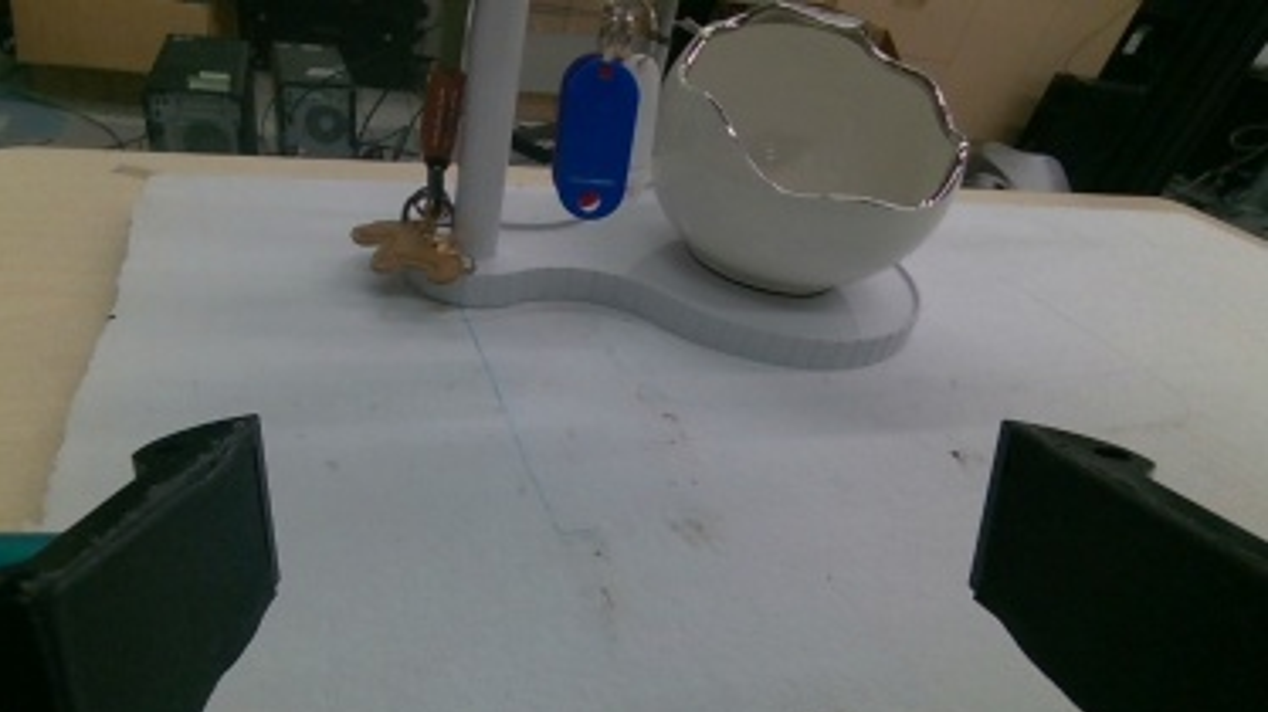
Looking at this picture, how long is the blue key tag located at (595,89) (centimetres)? 5.6 cm
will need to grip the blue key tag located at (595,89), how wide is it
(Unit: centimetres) 2.7 cm
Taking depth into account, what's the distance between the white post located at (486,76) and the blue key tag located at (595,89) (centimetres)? 4.7 cm
